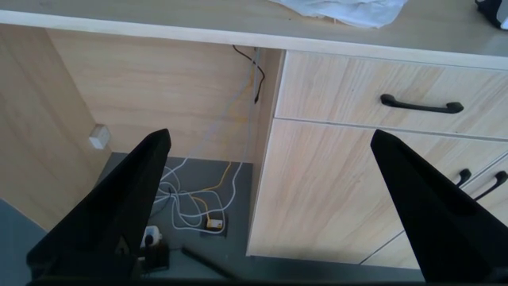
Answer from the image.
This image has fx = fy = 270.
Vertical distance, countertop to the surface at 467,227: 4.3 inches
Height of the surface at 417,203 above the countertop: 3.8 inches
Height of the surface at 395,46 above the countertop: 0.0 inches
